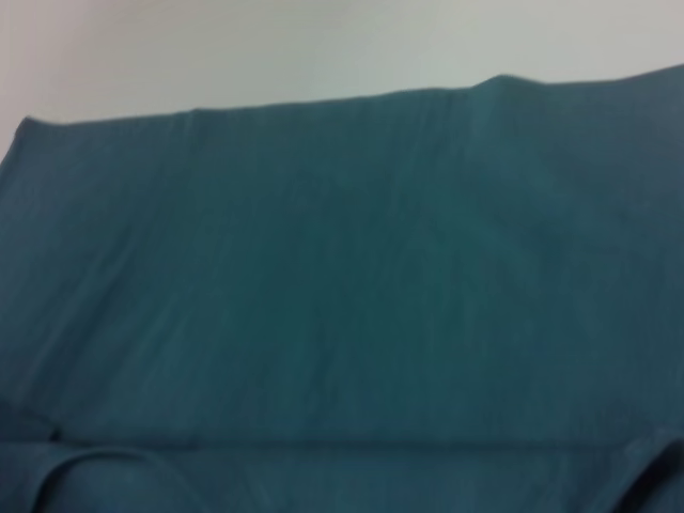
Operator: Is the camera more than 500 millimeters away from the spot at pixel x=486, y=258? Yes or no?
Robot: No
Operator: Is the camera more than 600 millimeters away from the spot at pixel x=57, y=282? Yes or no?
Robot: No
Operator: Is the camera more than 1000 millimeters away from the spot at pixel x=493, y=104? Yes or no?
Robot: No
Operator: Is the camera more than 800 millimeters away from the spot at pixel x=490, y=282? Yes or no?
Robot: No
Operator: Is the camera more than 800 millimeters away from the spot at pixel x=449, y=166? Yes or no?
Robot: No
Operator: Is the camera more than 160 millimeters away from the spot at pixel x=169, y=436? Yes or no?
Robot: Yes
